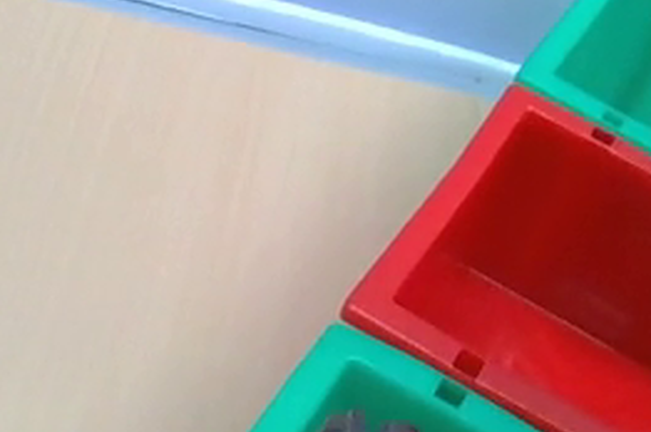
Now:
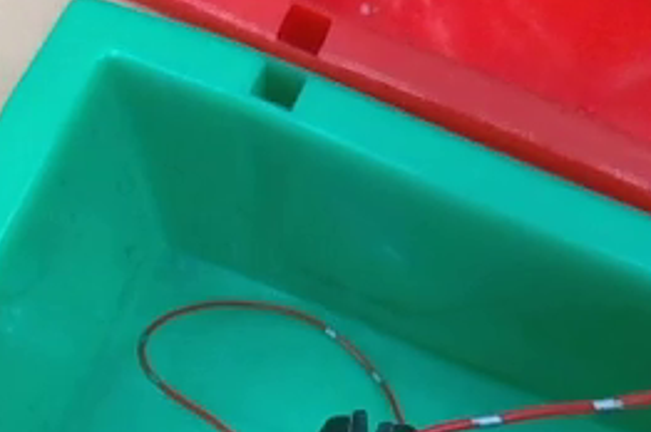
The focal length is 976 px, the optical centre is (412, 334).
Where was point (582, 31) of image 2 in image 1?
[599, 407]
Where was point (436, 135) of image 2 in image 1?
out of view
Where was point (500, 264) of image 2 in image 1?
out of view
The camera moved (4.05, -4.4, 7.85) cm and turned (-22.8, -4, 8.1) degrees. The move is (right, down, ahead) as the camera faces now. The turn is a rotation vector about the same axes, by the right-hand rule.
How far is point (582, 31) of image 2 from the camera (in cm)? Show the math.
In image 1: (599, 407)
Lens distortion: small
With the camera's turn undone = (599, 407) rotated by (22.8, 4, -8.1) degrees = (664, -29)
Disparity in x = 664 - 582 = 82 px
Pixels from centre = 664 - 412 = 252 px
Depth = (focal length * move right - pixels from centre * move ahead) / disparity = (976 * 4.05 - 252 * 7.85) / 82 = (3952.8 - 1978.2) / 82 = 1974.6 / 82 = 24.1 cm
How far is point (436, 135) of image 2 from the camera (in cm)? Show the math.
In image 1: out of view, so can't triangulate
Estimated depth ≈ 14.6 cm
